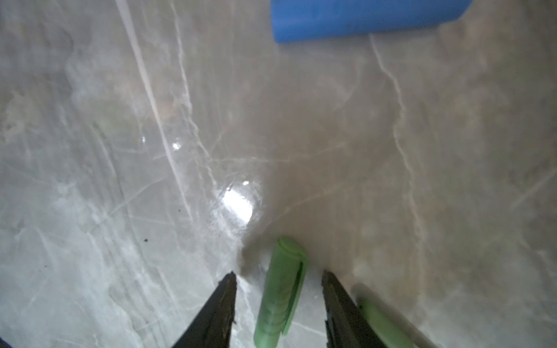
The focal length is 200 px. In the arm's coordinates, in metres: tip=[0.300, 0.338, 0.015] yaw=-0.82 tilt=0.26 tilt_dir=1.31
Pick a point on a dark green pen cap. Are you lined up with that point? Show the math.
Dark green pen cap: at (289, 259)
Going straight down, the gripper lands at: (276, 284)
Offset right in the picture ≈ 0.007 m
Offset up in the picture ≈ 0.016 m
Picture right, in the arm's axes = (cos(yaw), sin(yaw)) = (cos(-0.82), sin(-0.82)) = (0.682, -0.731)
Picture up, in the arm's axes = (-sin(yaw), cos(yaw)) = (0.731, 0.682)
Move = offset right × picture right + offset up × picture up = 0.007 × (0.682, -0.731) + 0.016 × (0.731, 0.682) = (0.016, 0.006) m
Goal = tip + move = (0.300, 0.338) + (0.016, 0.006) = (0.316, 0.344) m
Length of the move = √(0.016² + 0.006²) = 0.017 m
Lined up (within 0.02 m)? 0.017 < 0.02, so yes
